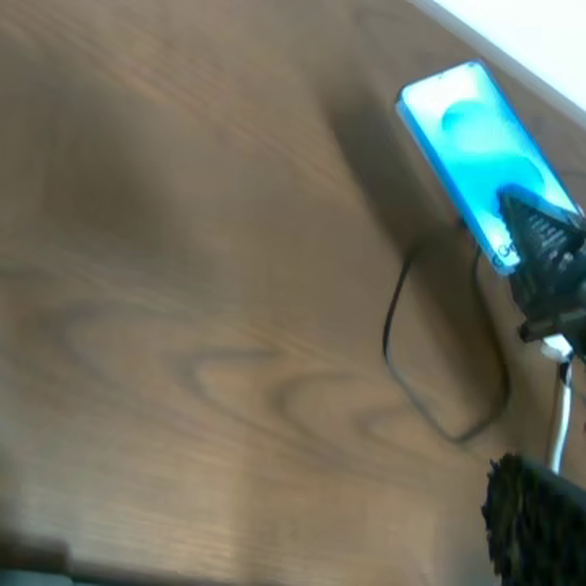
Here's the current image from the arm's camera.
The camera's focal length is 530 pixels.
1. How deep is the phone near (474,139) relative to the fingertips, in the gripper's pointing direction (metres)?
0.323 metres
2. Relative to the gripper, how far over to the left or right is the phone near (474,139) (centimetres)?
17.6 centimetres to the right
